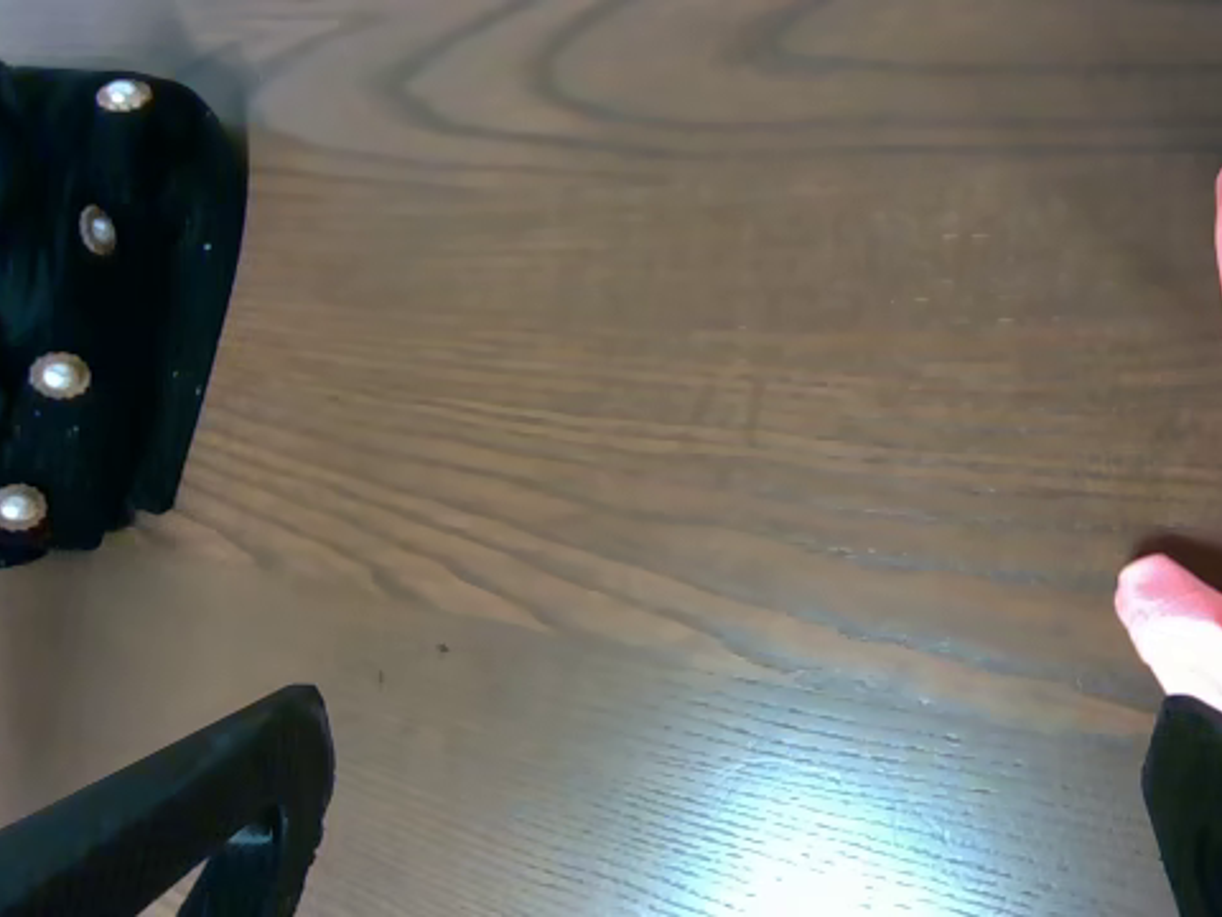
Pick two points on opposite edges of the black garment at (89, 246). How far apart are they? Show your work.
True size ≈ 24.7 cm
Opposite edges: (89, 72), (89, 548)
Size in pixels = 548 - 72 = 476 px
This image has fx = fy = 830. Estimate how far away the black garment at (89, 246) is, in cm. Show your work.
Depth = focal length * true size / size in pixels = 830 * 24.7 / 476 = 43.1 cm
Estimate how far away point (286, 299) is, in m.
0.42
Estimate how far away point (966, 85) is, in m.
0.29
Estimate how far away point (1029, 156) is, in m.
0.28
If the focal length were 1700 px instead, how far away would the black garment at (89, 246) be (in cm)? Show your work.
Depth = focal length * true size / size in pixels = 1700 * 24.7 / 476 = 88.2 cm
